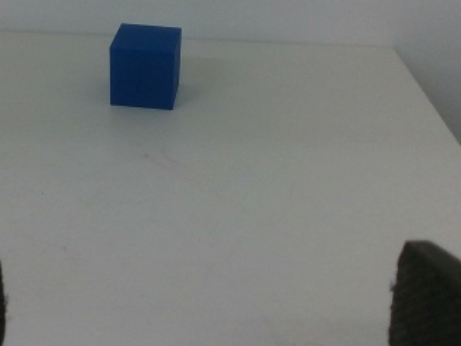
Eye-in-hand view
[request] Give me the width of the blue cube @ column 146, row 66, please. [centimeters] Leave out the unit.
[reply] 5.3
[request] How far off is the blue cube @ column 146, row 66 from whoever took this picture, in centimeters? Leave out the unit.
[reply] 48.9
